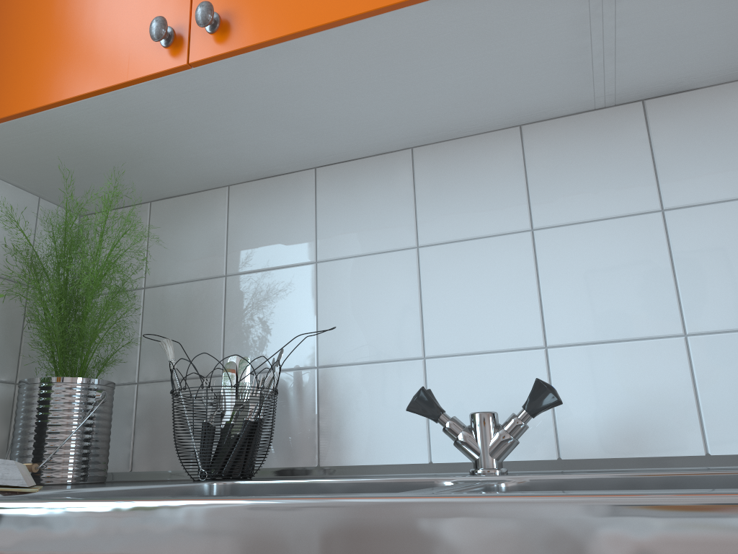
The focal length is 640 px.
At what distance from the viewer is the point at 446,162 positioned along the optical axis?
3.58ft

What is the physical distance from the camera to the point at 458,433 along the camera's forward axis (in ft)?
2.75

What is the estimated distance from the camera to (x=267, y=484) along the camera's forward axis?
87 centimetres

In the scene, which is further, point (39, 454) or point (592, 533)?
point (39, 454)

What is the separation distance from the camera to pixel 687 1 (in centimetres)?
79

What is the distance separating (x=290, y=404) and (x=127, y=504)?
28.4 inches

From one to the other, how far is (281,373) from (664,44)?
76cm

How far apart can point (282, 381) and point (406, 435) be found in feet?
0.78

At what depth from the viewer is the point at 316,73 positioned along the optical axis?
35.8 inches

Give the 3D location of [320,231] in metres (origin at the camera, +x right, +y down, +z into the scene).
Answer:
(-0.05, -0.07, 1.15)

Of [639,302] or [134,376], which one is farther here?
[134,376]

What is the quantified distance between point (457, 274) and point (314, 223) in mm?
284

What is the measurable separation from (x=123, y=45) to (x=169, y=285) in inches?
18.6

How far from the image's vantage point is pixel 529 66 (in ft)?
2.97

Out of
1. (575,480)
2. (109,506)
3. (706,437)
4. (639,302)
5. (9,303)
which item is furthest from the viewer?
(9,303)

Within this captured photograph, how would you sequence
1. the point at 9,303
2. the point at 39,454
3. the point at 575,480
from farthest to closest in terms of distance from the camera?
the point at 9,303 > the point at 39,454 > the point at 575,480

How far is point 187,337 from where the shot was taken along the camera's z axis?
1193 mm

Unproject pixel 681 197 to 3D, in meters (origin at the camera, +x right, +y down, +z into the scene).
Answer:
(0.49, -0.11, 0.94)

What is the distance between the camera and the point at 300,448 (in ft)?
3.45

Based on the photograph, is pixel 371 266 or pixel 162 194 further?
pixel 162 194

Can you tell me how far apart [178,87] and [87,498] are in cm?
69

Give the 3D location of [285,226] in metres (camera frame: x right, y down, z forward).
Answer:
(-0.12, -0.08, 1.18)

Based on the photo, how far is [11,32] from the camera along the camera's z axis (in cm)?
105
